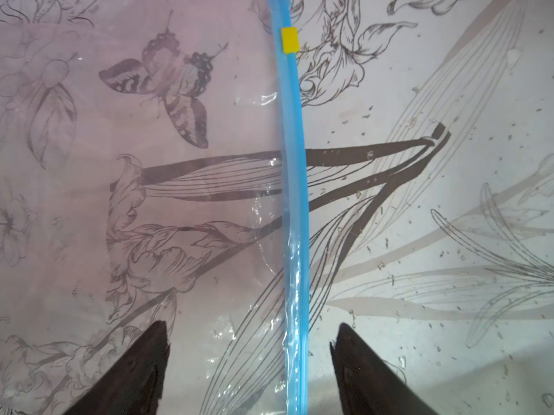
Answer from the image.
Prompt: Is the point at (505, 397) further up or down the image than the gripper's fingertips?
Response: down

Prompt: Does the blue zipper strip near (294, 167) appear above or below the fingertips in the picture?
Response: above

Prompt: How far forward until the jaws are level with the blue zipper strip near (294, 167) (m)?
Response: about 0.075m

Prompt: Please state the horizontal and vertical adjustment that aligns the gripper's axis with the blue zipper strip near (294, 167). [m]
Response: 0.026m to the right, 0.041m up

